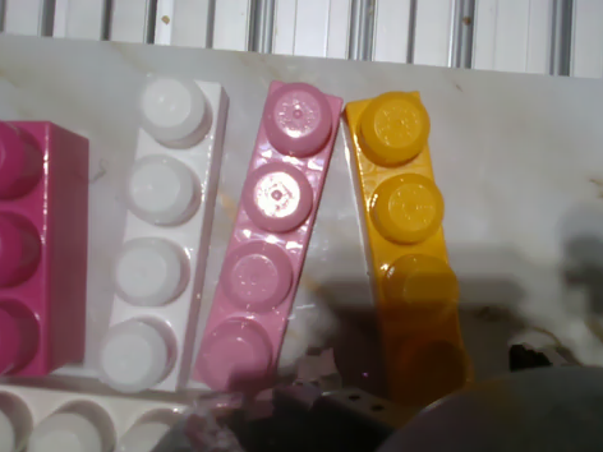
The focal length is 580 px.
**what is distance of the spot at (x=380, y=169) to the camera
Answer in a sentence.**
It's roughly 8.9 in from the lens.

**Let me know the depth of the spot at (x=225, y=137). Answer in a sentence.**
The camera is 9.9 in from the spot at (x=225, y=137).

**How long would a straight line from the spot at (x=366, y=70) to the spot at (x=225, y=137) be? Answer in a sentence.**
They're about 2.7 in apart.

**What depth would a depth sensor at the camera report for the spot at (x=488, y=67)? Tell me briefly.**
10.0 in or so.

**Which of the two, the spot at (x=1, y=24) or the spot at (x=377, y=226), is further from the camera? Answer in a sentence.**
The spot at (x=1, y=24) sits farther back.

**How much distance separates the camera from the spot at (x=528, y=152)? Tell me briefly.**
Approximately 9.8 in.

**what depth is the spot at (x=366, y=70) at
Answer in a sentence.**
It's 9.9 in away.

